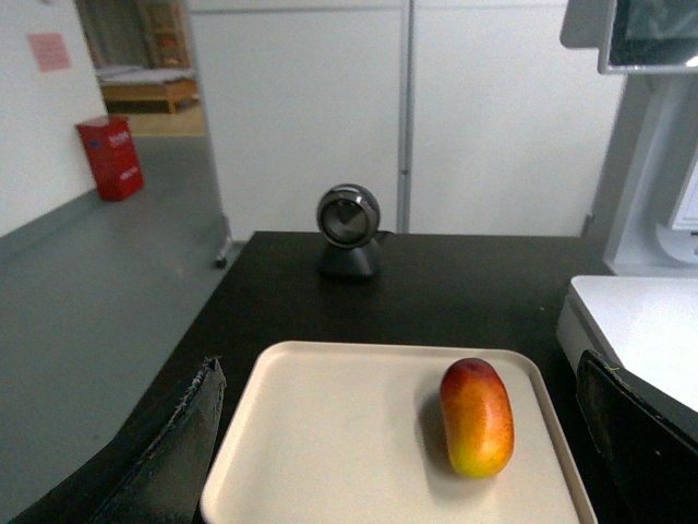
End to end, the mango spans about 104mm.
The estimated width of the mango is 58mm.
Measured from the camera, the mango is 353mm away.
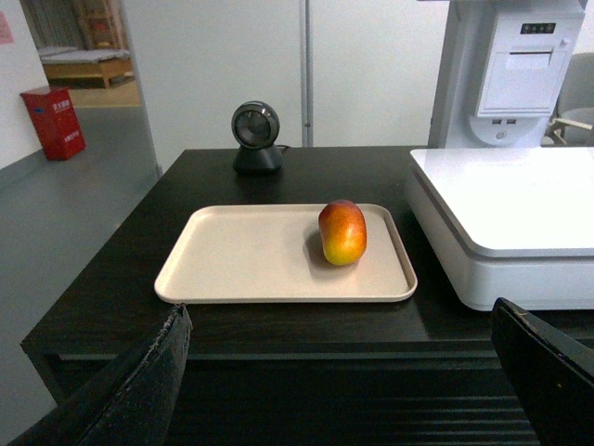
The estimated width of the dark red mango is 58mm.
Measured from the camera, the dark red mango is 444mm away.
